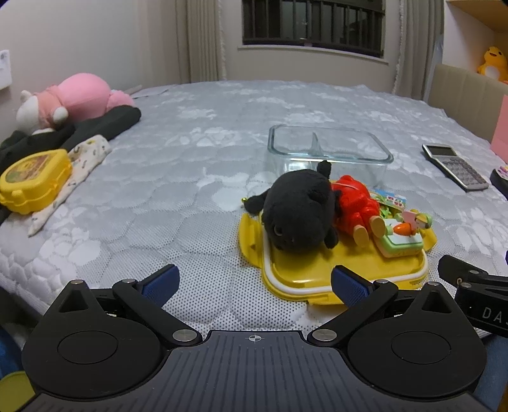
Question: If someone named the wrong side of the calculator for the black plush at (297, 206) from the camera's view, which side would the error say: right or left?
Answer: Right.

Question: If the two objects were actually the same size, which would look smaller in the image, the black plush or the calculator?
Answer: The calculator.

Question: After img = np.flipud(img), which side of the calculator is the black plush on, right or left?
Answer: Left.

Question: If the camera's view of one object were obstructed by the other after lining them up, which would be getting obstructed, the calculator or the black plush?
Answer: The calculator.

